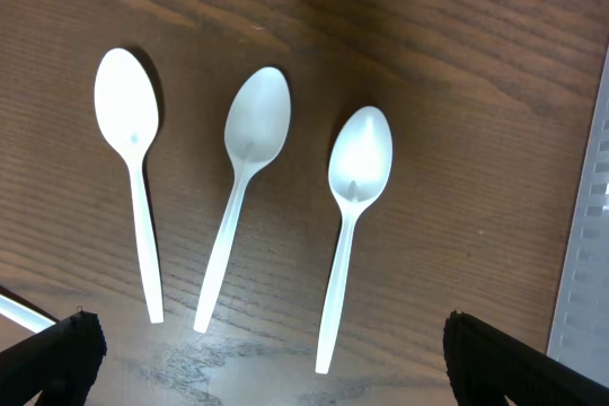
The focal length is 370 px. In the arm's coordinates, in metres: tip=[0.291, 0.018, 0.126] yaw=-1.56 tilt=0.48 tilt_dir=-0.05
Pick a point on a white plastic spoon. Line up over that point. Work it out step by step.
White plastic spoon: pixel (124, 96)
Going straight down, the gripper lands at: (261, 260)
Error right in the image ≈ -0.084 m
Error up in the image ≈ 0.101 m
Image right, in the arm's axes = (cos(yaw), sin(yaw)) = (cos(-1.56), sin(-1.56)) = (0.011, -1.000)
Image up, in the arm's axes = (-sin(yaw), cos(yaw)) = (1.000, 0.011)
Move = error right × image right + error up × image up = -0.084 × (0.011, -1.000) + 0.101 × (1.000, 0.011) = (0.100, 0.085) m
New position = tip + move = (0.291, 0.018) + (0.100, 0.085) = (0.391, 0.103) m
Length of the move = √(0.100² + 0.085²) = 0.131 m
Lined up already (within 0.02 m)? 0.131 ≥ 0.02, so no
